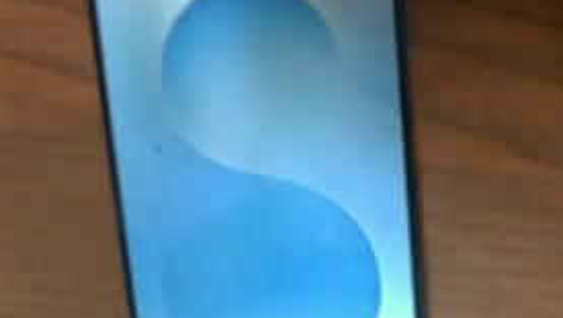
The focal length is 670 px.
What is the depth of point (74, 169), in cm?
17.1
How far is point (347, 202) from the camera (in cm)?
16.4
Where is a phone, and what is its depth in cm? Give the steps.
Position in the image: (246, 3)
Endpoints: (114, 187), (413, 165)
Size in the image = sqrt((413 - 114)**2 + (187 - 165)**2) = 300 px
Actual size ~ 7.4 cm
Depth = focal length * actual size / size in the image = 670 * 7.4 / 300 = 16.5 cm
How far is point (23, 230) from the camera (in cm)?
17.4
